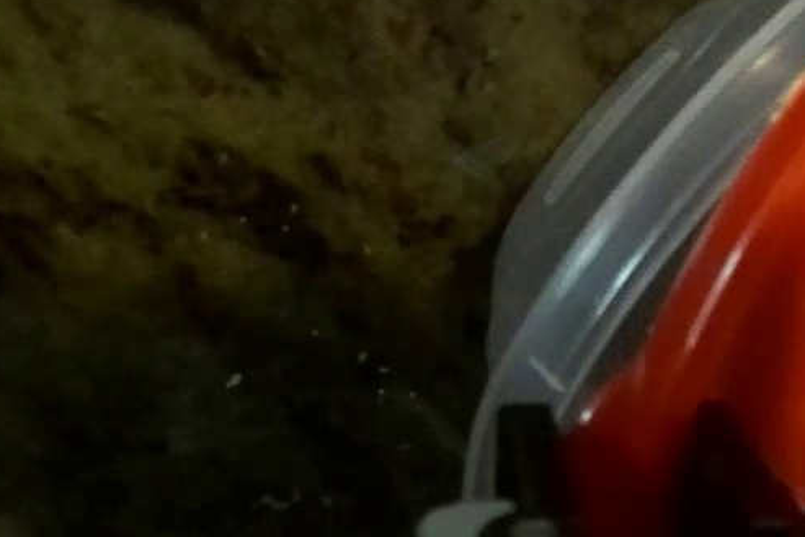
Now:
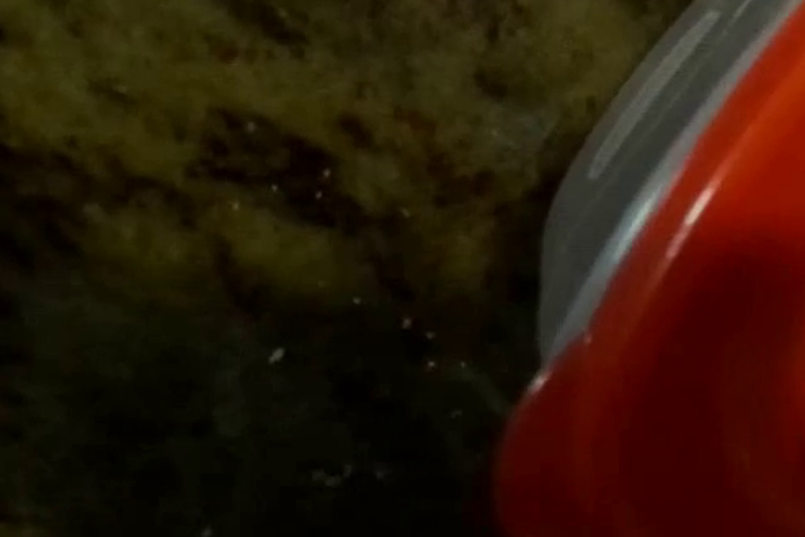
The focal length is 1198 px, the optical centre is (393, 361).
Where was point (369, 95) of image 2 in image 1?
[340, 136]
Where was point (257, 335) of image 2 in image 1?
[216, 360]
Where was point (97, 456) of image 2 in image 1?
[50, 469]
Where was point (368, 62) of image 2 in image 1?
[340, 104]
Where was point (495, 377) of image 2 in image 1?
[446, 412]
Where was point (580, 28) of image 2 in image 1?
[545, 85]
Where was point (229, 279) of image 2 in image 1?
[192, 304]
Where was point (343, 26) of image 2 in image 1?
[319, 69]
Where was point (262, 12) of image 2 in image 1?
[241, 49]
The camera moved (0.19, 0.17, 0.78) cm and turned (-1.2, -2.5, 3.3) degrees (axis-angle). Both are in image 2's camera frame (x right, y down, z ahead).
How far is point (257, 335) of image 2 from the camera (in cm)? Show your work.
Same point in image 1: (216, 360)
Lens distortion: small
Without the rotation = (216, 360) rotated by (1.2, 2.5, -3.3) degrees = (269, 344)
Disparity in x = 269 − 257 = 12 px
Pixels from centre = 269 − 393 = -124 px
Depth = (focal length × move right − pixels from centre × move ahead) / disparity = (1198 × 0.19 − (-124) × 0.78) / 12 = (227.62 − (-96.72)) / 12 = 324.34 / 12 = 27.0 cm
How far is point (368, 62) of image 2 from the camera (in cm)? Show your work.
Same point in image 1: (340, 104)
Lens distortion: small
Without the rotation = (340, 104) rotated by (1.2, 2.5, -3.3) degrees = (377, 80)
Disparity in y = 80 − 62 = 18 px
Pixels from centre = 80 − 361 = -281 px
Depth = (focal length × move down − pixels from centre × move ahead) / disparity = (1198 × 0.17 − (-281) × 0.78) / 18 = (203.66 − (-219.18)) / 18 = 422.84 / 18 = 23.5 cm
